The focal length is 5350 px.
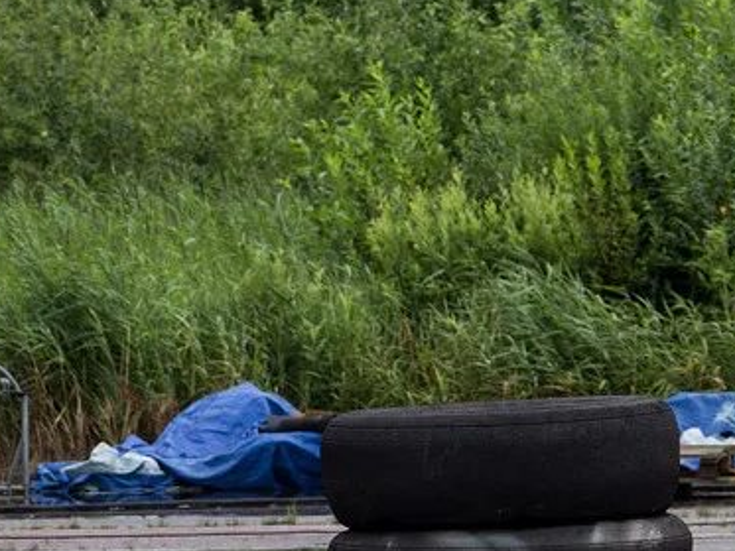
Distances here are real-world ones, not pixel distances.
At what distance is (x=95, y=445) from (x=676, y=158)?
8.43m

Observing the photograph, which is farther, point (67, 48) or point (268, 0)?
point (268, 0)

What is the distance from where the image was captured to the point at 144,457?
42230mm

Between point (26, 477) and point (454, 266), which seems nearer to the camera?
point (26, 477)

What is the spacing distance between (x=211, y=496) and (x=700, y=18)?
1663cm

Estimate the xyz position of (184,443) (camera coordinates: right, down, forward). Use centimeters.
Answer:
(-147, 135, 4283)

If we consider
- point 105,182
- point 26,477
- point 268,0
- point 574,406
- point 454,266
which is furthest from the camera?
point 268,0

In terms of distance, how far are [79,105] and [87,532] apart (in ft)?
83.0

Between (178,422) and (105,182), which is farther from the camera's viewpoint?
(105,182)

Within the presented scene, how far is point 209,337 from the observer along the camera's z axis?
46.1 metres

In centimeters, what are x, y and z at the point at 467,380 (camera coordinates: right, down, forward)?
(85, 89, 4545)

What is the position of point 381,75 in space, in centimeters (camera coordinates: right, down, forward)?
(15, -215, 5747)

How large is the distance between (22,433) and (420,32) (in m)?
26.3

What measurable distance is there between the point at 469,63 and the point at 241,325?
55.7 ft

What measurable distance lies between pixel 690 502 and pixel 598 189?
1168 centimetres

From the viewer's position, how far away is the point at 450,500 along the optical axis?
56.6 ft

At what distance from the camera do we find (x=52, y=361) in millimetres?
45784

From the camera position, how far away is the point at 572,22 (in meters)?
67.7

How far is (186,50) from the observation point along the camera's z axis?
67999mm

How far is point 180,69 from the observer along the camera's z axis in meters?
63.8

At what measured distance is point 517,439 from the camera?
56.7 ft

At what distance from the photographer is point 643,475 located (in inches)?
686

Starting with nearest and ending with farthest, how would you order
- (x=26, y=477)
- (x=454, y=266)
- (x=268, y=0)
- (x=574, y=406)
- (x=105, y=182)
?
(x=574, y=406) < (x=26, y=477) < (x=454, y=266) < (x=105, y=182) < (x=268, y=0)
